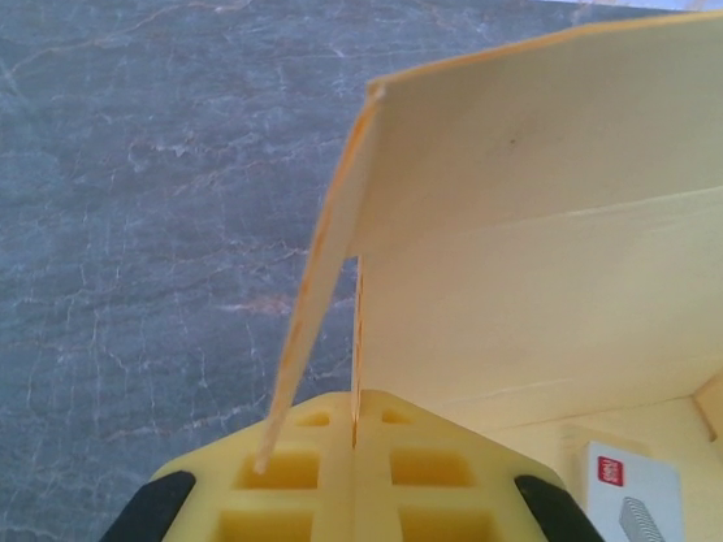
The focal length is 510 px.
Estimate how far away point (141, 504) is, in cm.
5.8
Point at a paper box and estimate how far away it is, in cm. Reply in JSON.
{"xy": [549, 203], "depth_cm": 9.9}
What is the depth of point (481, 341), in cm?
14.1
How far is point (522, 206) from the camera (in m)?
0.097
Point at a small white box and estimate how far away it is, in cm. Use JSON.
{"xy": [632, 490], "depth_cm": 18.4}
